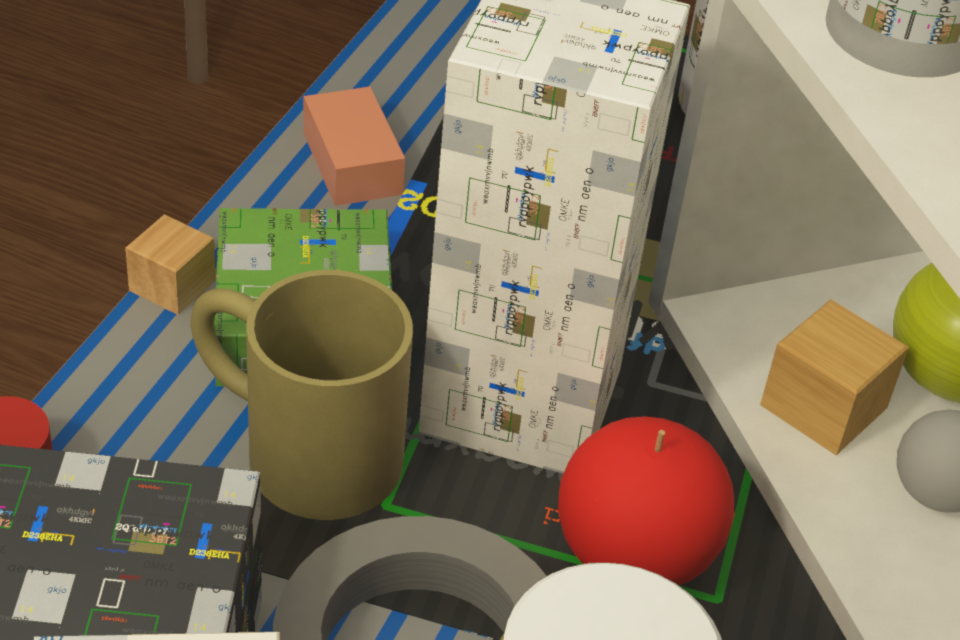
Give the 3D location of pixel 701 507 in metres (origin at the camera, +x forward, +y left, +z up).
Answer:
(0.667, -0.085, -0.072)

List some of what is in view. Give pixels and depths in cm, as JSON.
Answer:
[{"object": "box", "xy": [543, 218], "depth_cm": 65.4}]

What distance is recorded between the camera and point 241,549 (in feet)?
1.994

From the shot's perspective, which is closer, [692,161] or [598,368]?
[598,368]

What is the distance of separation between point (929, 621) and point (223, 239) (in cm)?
34.8

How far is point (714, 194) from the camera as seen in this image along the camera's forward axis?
774mm

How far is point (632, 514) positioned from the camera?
66.3 centimetres

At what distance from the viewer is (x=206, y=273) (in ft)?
2.642

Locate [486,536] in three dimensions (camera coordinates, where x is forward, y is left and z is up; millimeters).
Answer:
(689, -3, -86)

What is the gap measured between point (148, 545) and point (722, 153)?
308 mm

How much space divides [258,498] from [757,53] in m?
0.277

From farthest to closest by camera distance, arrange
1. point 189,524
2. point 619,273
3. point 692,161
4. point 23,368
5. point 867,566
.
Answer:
point 23,368, point 692,161, point 867,566, point 619,273, point 189,524

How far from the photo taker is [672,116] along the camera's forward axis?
0.935 m

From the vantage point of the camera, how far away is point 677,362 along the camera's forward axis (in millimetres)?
801

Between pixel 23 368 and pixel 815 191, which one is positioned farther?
pixel 23 368

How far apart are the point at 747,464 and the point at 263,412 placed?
0.214 metres

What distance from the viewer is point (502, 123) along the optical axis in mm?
630

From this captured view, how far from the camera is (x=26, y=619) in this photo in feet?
1.902
